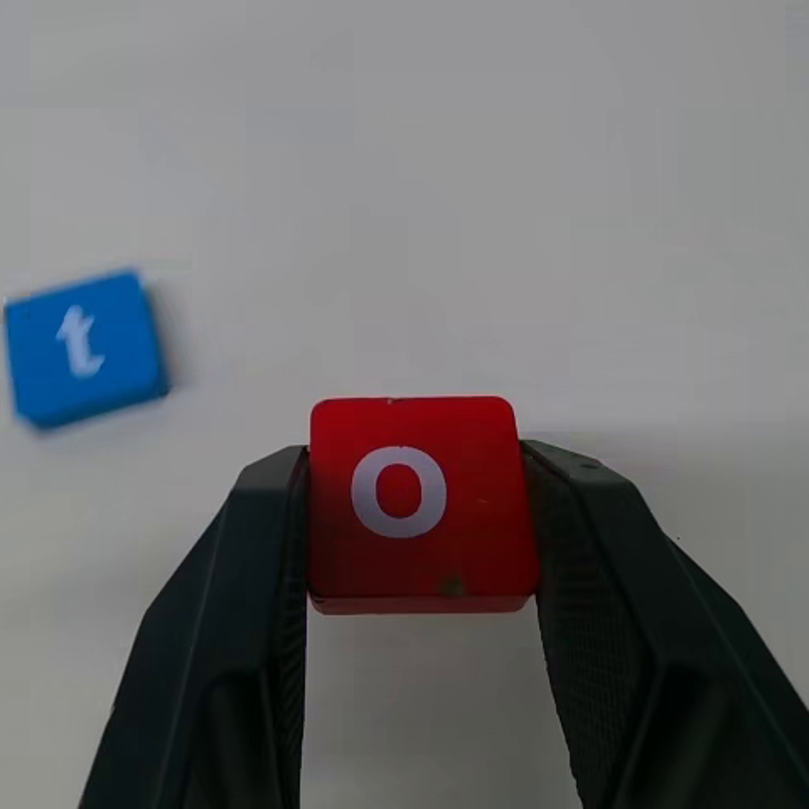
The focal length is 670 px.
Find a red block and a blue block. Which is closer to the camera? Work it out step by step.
Red block: pixel (418, 513), depth ≈ 8.9 cm
Blue block: pixel (81, 344), depth ≈ 14.5 cm
Compare the depths: 8.9 < 14.5
Answer: red block
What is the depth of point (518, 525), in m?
0.088
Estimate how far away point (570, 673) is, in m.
0.077
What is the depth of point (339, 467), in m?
0.092
